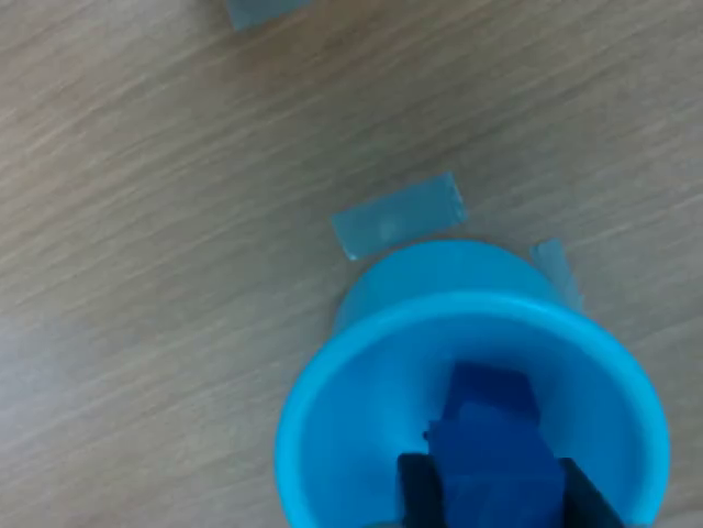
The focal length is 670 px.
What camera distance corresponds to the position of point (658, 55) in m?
0.21

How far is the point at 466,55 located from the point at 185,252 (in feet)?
0.38

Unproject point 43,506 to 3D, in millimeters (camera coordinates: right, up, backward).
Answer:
(-127, -99, -280)

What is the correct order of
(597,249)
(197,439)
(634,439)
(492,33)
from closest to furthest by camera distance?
(634,439)
(492,33)
(597,249)
(197,439)

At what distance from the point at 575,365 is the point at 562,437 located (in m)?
0.02

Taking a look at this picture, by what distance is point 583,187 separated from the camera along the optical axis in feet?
0.72

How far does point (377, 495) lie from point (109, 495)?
0.397 ft

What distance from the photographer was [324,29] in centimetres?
21.0

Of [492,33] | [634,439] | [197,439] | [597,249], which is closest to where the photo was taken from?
[634,439]

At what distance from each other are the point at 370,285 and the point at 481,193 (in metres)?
0.05

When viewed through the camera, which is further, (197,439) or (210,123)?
(197,439)

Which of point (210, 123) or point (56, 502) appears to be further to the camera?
point (56, 502)

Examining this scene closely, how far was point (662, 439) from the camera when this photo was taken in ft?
0.54

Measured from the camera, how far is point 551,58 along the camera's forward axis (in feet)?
0.68

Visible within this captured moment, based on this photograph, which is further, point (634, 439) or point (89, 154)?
point (89, 154)

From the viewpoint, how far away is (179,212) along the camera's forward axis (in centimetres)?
23.4

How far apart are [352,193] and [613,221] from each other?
0.09m

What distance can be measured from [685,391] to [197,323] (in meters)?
0.18

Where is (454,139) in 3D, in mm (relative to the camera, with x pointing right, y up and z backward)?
(34, 41, -219)

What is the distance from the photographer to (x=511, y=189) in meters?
0.22

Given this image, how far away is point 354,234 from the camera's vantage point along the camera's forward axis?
9.12 inches

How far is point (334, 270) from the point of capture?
0.776 ft

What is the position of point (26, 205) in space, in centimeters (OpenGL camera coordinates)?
(-11.3, 2.1, -23.7)
